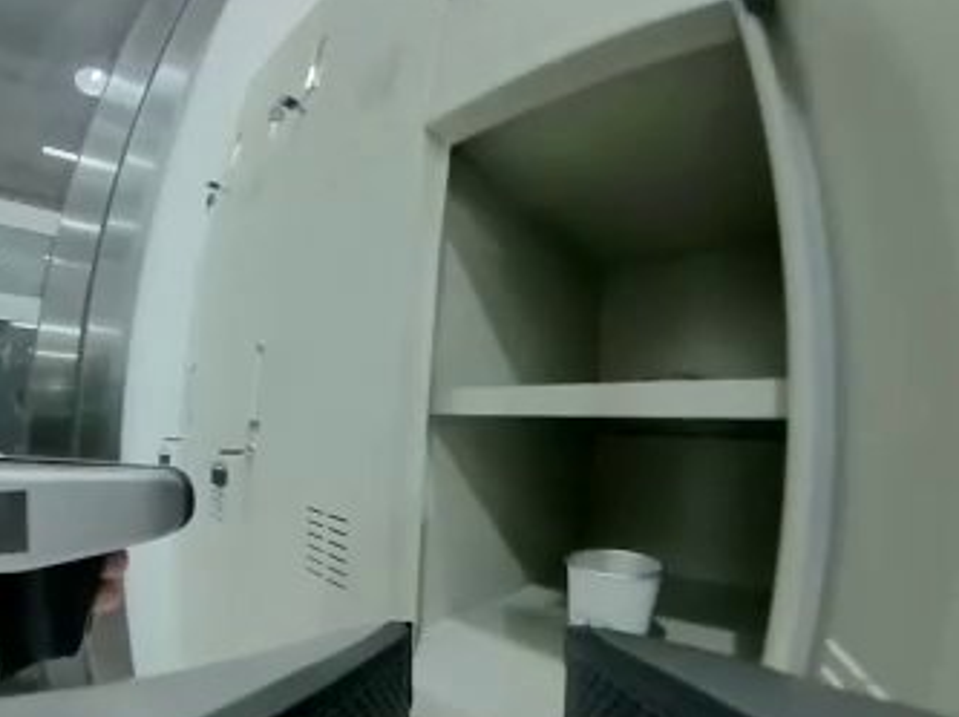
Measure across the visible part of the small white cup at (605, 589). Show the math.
Physical size: about 6.3 cm
Edge pixels: (568, 584), (654, 596)
Apparent size = sqrt((654 - 568)^2 + (596 - 584)^2) = 87 px
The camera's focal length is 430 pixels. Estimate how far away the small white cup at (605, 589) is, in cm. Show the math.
Distance from the camera = focal length * physical size / apparent size = 430 * 6.3 / 87 = 31.1 cm
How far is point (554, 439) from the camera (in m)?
0.55
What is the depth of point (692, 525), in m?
0.57
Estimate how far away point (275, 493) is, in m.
0.42
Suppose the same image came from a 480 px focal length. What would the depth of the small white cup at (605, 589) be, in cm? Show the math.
Distance from the camera = focal length * physical size / apparent size = 480 * 6.3 / 87 = 34.8 cm
